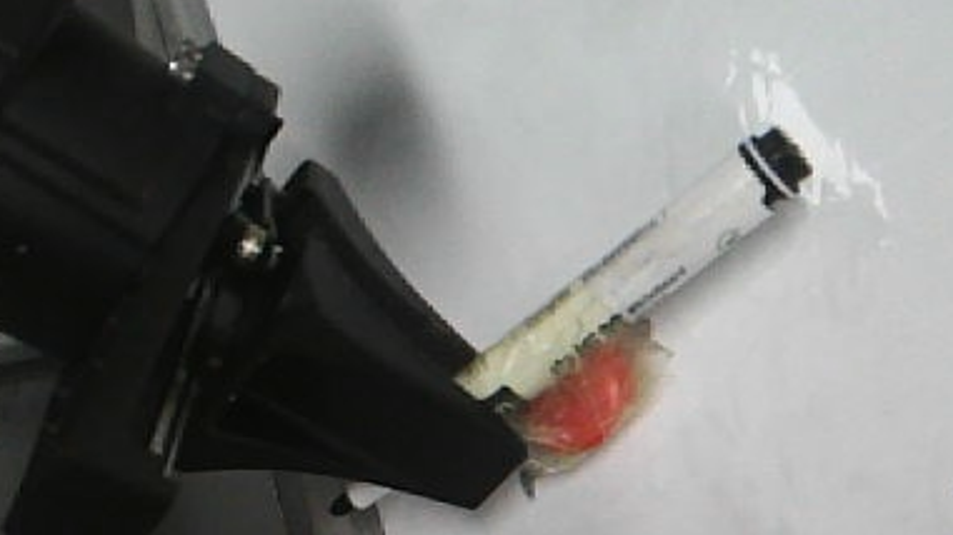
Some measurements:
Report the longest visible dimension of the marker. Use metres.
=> roughly 0.085 m
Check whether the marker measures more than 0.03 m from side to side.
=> no
